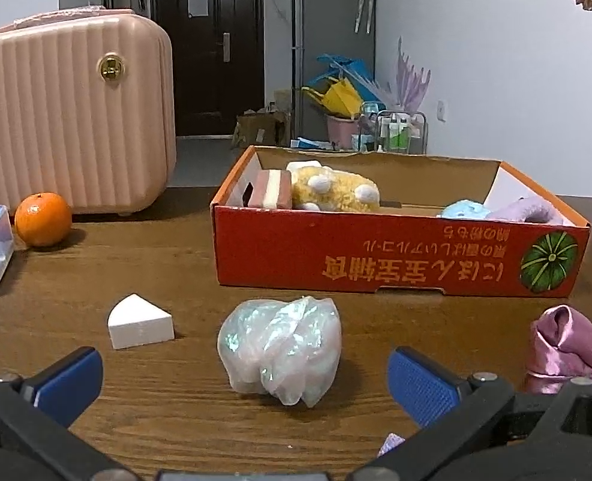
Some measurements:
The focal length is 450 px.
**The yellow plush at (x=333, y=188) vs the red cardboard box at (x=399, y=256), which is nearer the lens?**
The red cardboard box

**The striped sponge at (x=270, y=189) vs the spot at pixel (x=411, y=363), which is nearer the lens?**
The spot at pixel (x=411, y=363)

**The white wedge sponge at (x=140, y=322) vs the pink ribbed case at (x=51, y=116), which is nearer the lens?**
The white wedge sponge

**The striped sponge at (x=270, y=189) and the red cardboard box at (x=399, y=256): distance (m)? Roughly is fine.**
0.12 meters

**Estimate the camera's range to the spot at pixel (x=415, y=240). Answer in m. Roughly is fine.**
0.35 meters

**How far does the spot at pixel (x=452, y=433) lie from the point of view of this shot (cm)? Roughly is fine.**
8 centimeters

